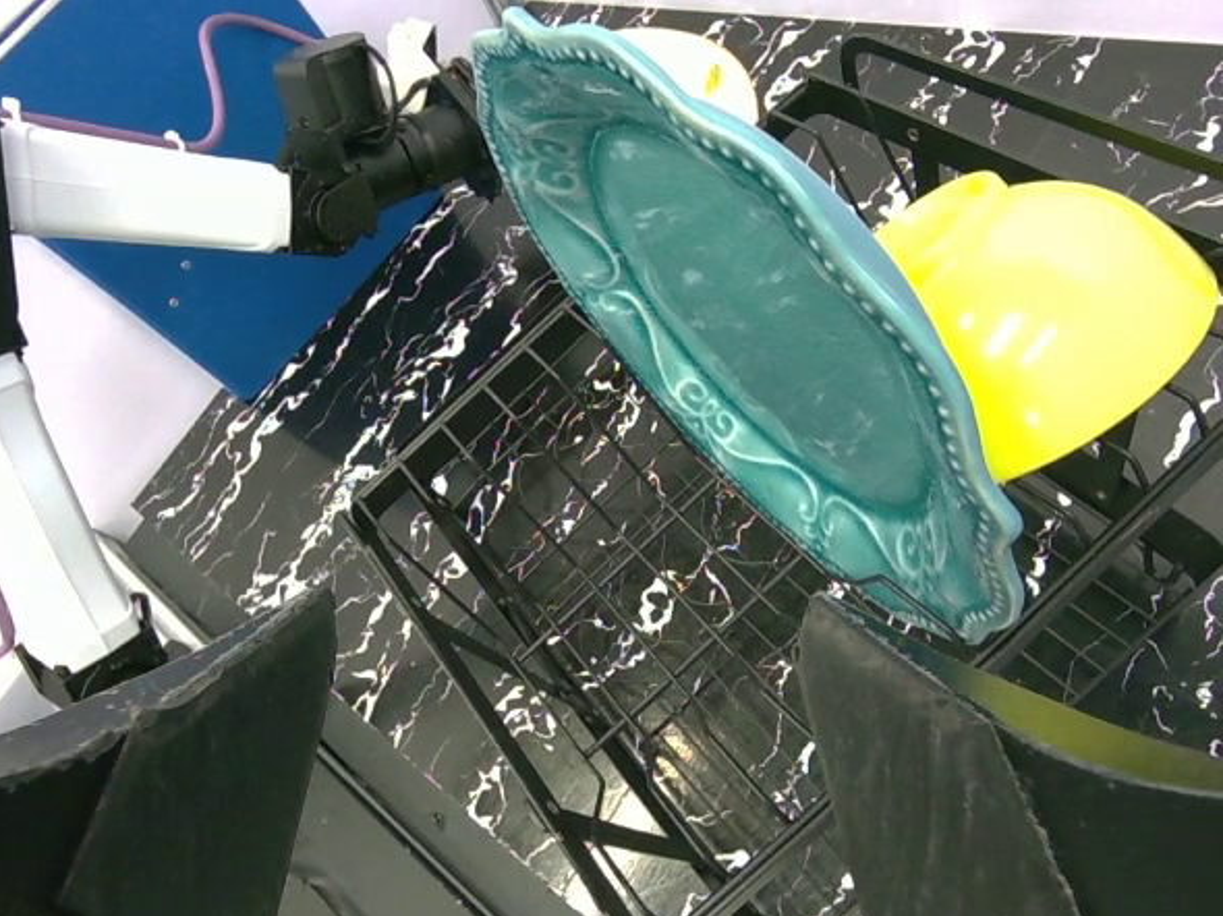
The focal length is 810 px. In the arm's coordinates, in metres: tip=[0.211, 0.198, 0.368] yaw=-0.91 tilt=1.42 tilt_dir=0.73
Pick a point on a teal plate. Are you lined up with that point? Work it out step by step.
Teal plate: pixel (747, 297)
Spot straight below the gripper: (830, 848)
Error right in the image ~ 0.037 m (measured in the arm's xy plane; from this camera angle, the point appears left of the landing spot)
Error up in the image ~ 0.097 m
Image right, in the arm's axes = (cos(yaw), sin(yaw)) = (cos(-0.91), sin(-0.91)) = (0.614, -0.790)
Image up, in the arm's axes = (-sin(yaw), cos(yaw)) = (0.790, 0.614)
Move = error right * image right + error up * image up = 0.037 * (0.614, -0.790) + 0.097 * (0.790, 0.614) = (0.099, 0.030) m
Target = tip + move = (0.211, 0.198) + (0.099, 0.030) = (0.310, 0.228) m
Length of the move = sqrt(0.099**2 + 0.030**2) = 0.103 m
Lined up (within 0.02 m)? 0.103 >= 0.02, so no
